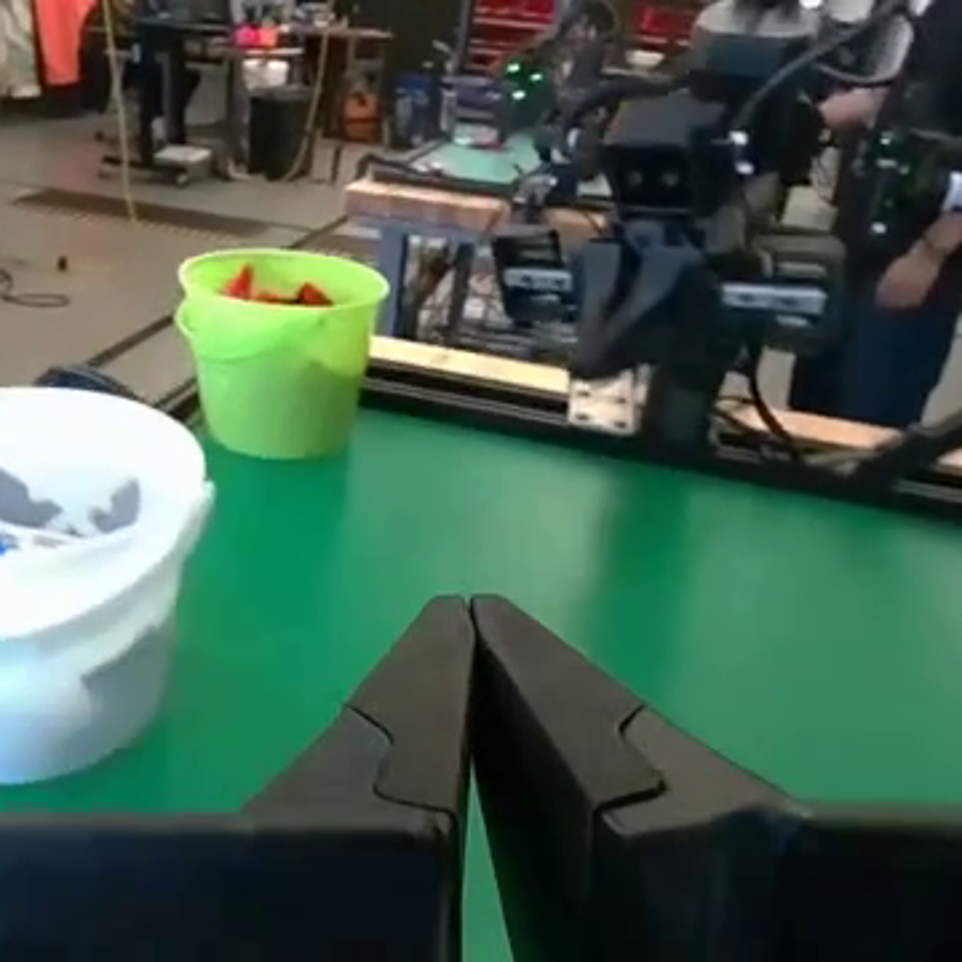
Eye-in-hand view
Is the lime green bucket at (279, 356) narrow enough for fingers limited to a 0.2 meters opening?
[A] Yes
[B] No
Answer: [A]
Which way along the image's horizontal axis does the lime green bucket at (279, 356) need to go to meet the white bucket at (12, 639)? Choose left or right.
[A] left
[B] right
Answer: [A]
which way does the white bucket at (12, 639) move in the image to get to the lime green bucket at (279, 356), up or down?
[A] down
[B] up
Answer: [B]
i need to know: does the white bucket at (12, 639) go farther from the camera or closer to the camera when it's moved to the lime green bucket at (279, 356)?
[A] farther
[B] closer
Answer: [A]
